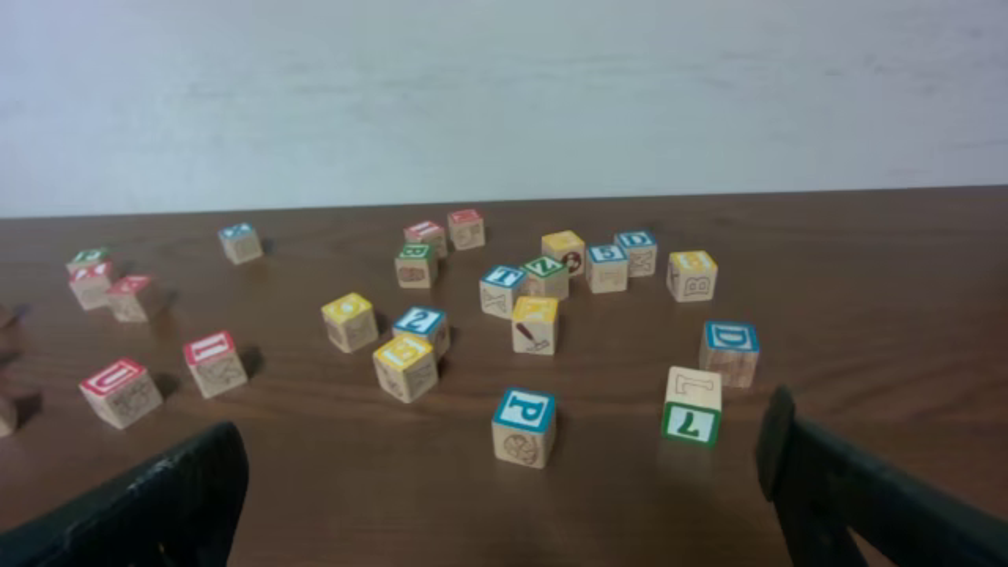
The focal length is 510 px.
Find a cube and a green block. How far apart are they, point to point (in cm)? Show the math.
Cube: pixel (523, 426), depth ≈ 27.6 cm
Green block: pixel (690, 422), depth ≈ 28.9 cm
Gap across the image ≈ 9.5 cm
Depth gap = 28.9 − 27.6 = 1.3 cm
Distance = √(gap across the image² + depth gap²) = √(9.5² + 1.3²) = 9.6 cm
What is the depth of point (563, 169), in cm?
56.4
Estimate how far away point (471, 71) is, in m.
0.51
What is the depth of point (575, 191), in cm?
57.8
